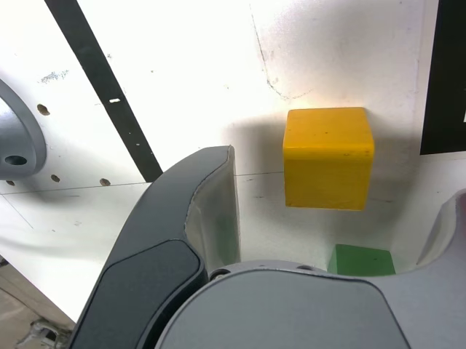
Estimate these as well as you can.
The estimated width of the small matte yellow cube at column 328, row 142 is 39 mm.
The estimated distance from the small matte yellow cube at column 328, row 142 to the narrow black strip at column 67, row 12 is 159 mm.
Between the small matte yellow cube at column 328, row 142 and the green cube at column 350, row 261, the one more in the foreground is the small matte yellow cube.
